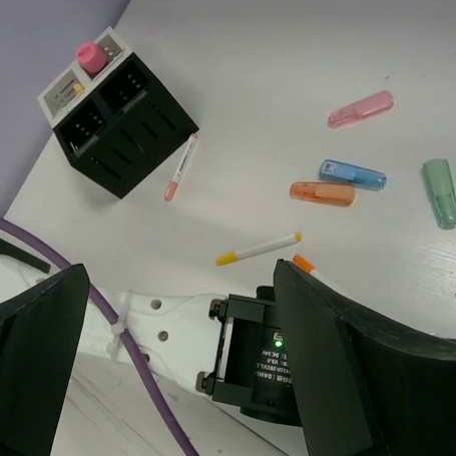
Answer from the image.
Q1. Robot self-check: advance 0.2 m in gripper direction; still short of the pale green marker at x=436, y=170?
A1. yes

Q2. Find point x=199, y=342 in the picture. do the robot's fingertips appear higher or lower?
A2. higher

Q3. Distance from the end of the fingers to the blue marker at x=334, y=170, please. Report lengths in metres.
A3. approximately 0.430 m

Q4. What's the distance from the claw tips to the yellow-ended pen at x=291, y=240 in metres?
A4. approximately 0.398 m

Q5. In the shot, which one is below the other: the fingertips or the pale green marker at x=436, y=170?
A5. the fingertips

